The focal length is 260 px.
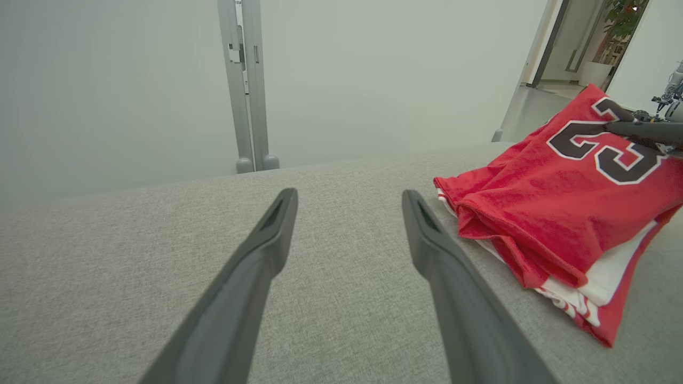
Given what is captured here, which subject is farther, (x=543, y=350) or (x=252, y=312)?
(x=543, y=350)

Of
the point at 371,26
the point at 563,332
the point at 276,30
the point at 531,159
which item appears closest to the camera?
the point at 563,332

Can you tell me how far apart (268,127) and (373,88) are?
1.034 ft

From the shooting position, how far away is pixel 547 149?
26.2 centimetres

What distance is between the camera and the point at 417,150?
936 mm

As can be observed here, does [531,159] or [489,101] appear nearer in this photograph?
[531,159]

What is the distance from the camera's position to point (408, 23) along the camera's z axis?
2.247 ft

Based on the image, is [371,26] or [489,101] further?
[489,101]

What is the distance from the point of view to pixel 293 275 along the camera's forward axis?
0.212m

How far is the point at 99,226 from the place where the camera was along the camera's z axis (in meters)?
0.248

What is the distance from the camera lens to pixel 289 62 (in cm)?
60.8

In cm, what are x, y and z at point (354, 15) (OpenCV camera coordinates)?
(3.3, -40.5, 61.7)

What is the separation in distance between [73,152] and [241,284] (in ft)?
2.270

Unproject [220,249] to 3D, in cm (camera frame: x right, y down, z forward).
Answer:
(-10.7, 5.8, 23.0)

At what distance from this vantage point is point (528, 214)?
0.768 ft

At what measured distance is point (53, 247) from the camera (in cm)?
22.0

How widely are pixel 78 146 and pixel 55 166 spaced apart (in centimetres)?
6.5

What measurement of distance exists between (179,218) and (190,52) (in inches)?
16.54

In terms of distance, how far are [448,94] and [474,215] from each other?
734 millimetres

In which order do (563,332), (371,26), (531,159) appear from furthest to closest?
(371,26)
(531,159)
(563,332)

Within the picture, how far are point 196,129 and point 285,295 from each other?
0.535 meters

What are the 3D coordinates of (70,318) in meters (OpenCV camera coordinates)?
(-0.186, 0.092, 0.167)

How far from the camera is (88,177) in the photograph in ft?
1.776
